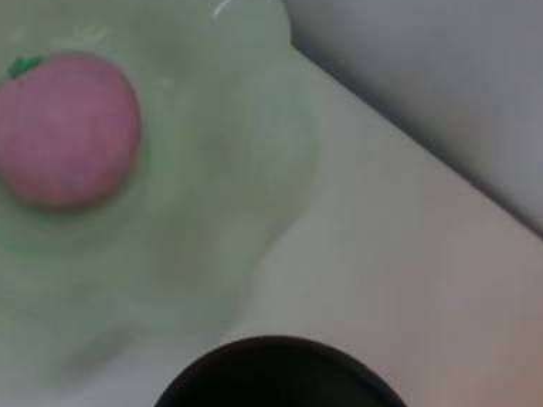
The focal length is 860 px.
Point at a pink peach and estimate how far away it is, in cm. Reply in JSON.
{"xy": [58, 128], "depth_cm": 33.2}
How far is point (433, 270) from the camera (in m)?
0.371
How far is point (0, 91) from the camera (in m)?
0.347
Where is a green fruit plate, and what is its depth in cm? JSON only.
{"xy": [223, 50], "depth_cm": 38.8}
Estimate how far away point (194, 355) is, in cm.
35.0
